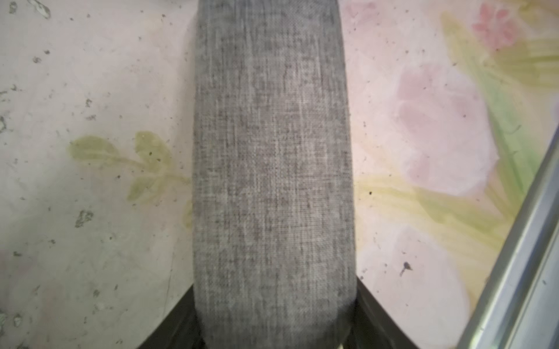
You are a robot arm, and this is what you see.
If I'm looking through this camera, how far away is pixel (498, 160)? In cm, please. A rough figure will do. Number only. 12
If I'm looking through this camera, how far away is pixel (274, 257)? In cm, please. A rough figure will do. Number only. 6
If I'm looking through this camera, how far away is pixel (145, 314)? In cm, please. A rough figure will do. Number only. 10
